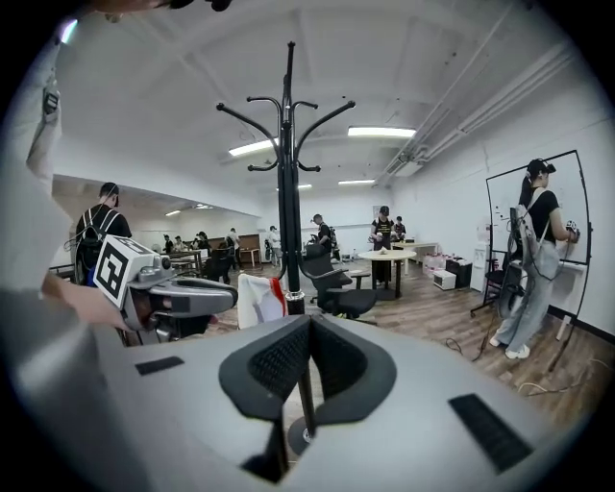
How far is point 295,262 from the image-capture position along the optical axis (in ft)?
1.254

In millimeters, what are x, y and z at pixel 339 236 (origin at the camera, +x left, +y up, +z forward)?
(-1081, 358, 5465)

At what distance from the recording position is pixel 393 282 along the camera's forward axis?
2.797m

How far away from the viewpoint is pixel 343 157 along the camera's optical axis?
12.484 ft

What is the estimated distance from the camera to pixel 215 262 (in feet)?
7.094

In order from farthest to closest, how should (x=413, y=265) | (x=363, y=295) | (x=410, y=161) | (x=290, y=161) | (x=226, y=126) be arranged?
(x=413, y=265), (x=410, y=161), (x=226, y=126), (x=363, y=295), (x=290, y=161)

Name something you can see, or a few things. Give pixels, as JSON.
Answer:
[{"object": "whiteboard", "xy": [568, 207]}]

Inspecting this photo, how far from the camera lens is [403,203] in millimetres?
4589

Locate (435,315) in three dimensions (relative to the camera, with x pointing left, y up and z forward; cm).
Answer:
(-161.9, -90.4, 144.6)

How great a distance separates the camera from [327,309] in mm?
1423

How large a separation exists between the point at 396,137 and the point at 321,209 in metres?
3.419

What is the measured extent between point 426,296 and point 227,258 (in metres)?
3.428

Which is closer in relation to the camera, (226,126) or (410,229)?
(226,126)

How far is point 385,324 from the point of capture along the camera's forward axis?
1.544 meters

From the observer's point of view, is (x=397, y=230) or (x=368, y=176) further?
(x=368, y=176)

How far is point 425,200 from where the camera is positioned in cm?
335.4

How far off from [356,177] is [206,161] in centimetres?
486.6

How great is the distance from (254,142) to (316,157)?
2.102m
